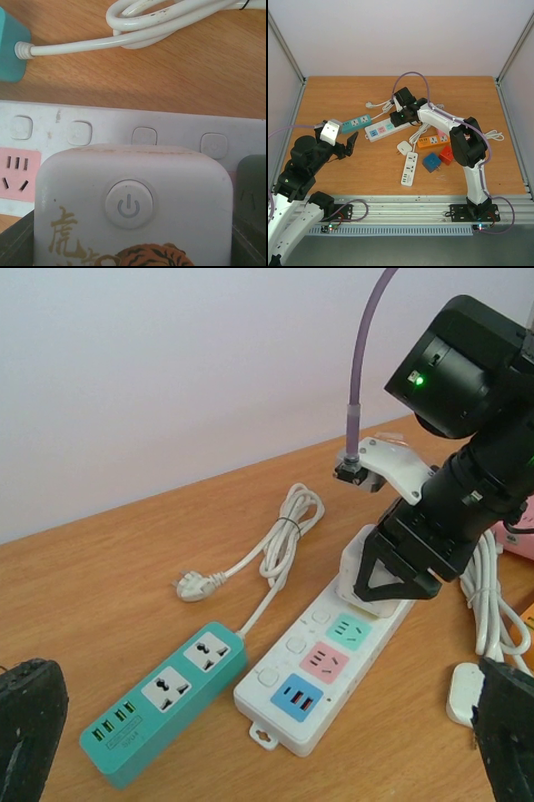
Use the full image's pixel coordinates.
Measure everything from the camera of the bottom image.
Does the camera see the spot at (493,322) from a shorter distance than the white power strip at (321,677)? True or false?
True.

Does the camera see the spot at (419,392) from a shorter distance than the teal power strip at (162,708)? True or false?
True.

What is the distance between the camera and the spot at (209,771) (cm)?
Its depth is about 35.7 cm.

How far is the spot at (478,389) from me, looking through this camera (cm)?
Close to 25.4 cm.

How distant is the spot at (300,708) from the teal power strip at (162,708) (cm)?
Best guess: 11.6 cm.

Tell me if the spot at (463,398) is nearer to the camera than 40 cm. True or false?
True.

